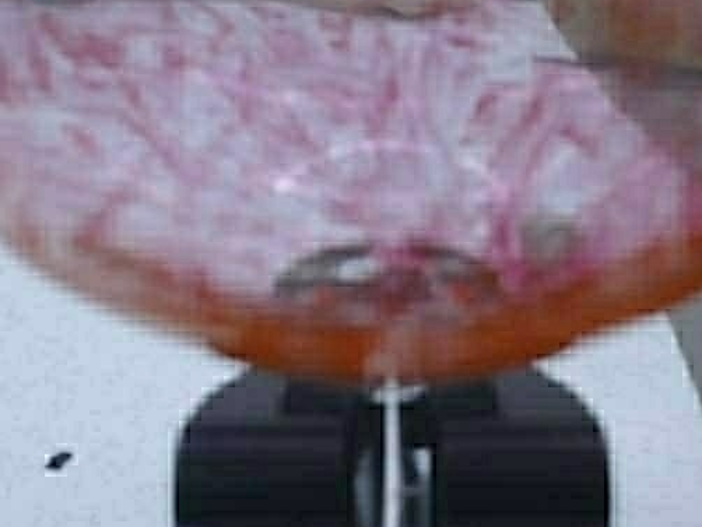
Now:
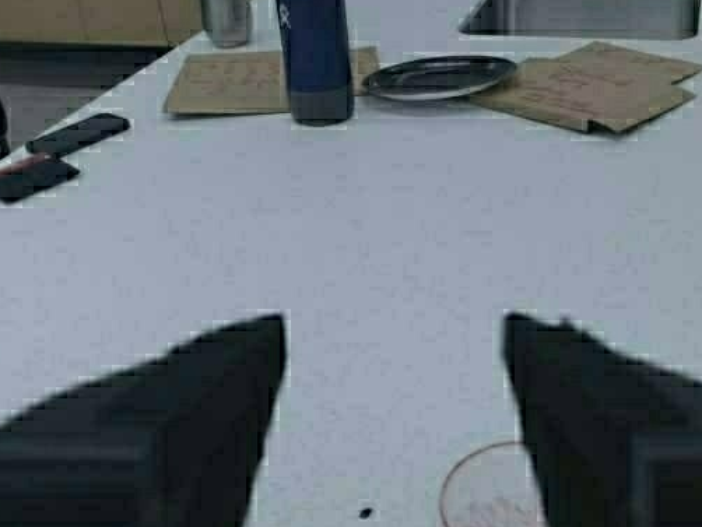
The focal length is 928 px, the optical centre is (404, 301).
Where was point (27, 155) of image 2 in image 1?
out of view
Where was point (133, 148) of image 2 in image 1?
out of view
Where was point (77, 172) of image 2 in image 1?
out of view
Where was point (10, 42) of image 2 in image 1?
out of view
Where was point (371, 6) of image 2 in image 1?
out of view
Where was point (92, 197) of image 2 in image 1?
out of view
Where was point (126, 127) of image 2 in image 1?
out of view
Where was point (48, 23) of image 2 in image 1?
out of view
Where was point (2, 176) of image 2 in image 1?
out of view
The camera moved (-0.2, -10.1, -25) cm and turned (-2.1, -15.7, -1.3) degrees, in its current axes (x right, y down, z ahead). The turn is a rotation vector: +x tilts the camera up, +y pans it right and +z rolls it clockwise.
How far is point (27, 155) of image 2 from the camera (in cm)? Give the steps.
Match in image 1: out of view, so can't triangulate
Depth by eye ≈ 115.8 cm
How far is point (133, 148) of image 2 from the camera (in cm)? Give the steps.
Match in image 1: out of view, so can't triangulate
Depth by eye ≈ 116.9 cm
